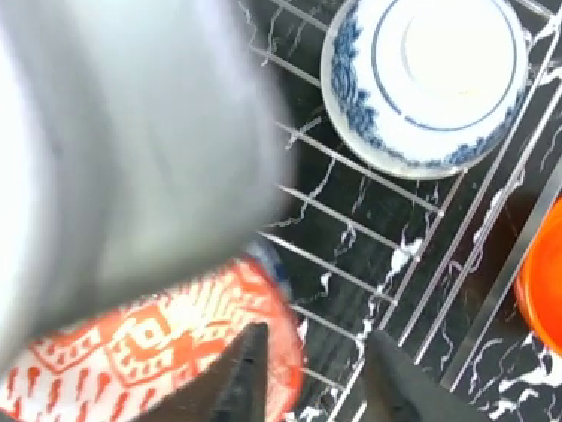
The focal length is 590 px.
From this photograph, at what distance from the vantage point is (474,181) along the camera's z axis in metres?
0.369

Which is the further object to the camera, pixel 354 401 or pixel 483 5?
pixel 354 401

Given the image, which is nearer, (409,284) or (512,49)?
(512,49)

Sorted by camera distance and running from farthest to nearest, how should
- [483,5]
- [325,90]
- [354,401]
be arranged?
[354,401]
[325,90]
[483,5]

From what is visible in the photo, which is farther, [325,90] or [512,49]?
[325,90]

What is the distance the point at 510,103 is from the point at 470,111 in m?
0.028

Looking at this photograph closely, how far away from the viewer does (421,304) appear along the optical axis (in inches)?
14.41

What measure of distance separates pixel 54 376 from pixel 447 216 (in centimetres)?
25.0

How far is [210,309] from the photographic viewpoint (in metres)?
0.217

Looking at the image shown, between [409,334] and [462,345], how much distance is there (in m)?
0.037

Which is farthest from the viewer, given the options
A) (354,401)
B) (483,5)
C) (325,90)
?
(354,401)

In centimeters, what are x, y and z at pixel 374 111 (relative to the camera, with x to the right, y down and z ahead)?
(4.8, -5.1, 30.3)

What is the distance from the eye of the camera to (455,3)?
11.31 inches

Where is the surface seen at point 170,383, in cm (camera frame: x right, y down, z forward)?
(-4.2, 6.6, 22.0)

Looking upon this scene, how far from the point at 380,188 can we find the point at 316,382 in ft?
0.423

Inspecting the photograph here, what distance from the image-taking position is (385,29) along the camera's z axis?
0.294m

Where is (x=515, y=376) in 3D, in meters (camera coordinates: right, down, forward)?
(0.154, 0.109, 0.367)

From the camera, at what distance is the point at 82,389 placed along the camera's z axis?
21.5 cm

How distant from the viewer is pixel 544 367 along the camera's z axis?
368 mm

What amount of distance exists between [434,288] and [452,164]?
0.292 feet

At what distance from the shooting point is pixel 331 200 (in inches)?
14.38

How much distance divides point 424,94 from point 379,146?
0.131 ft

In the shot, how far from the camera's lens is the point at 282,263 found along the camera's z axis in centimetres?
36.3
